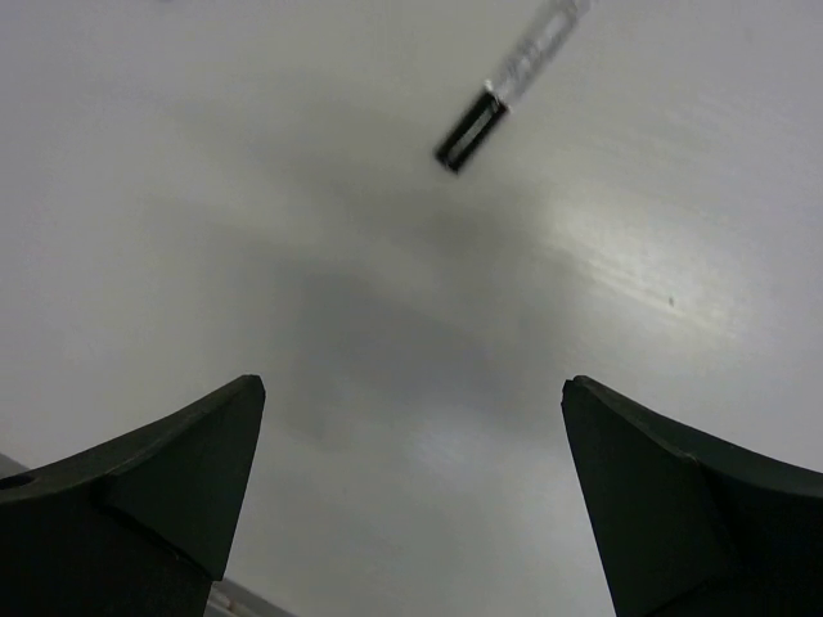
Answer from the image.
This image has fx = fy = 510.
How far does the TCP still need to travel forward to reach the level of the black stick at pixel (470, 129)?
0.120 m ahead.
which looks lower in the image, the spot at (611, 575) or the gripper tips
In the image, the spot at (611, 575) appears lower than the gripper tips.
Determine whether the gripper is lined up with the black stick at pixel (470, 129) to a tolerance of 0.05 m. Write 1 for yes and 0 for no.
1
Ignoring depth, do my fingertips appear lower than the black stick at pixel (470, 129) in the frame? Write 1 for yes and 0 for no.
1.
